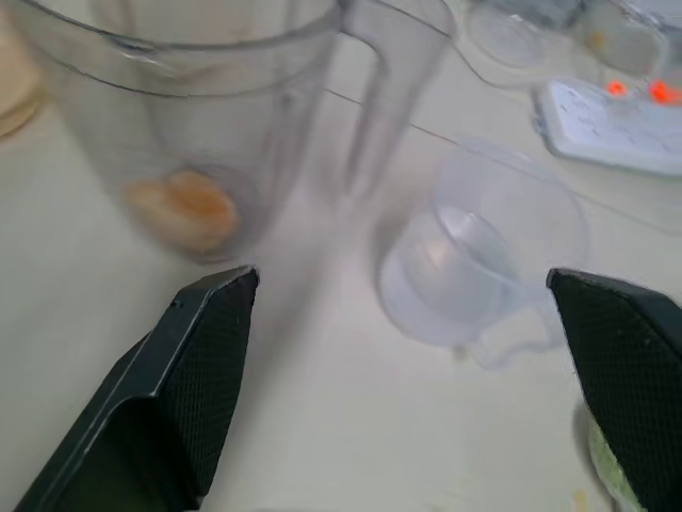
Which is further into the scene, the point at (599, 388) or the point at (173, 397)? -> the point at (599, 388)
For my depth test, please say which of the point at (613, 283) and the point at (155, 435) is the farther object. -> the point at (613, 283)
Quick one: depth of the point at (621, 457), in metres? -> 0.07 metres
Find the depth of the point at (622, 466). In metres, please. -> 0.07 metres
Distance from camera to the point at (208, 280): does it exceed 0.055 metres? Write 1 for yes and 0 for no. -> 1
